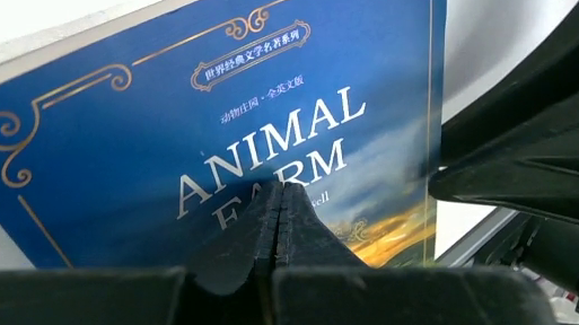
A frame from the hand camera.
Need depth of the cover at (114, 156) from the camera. 104 mm
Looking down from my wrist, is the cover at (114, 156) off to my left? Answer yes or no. Yes
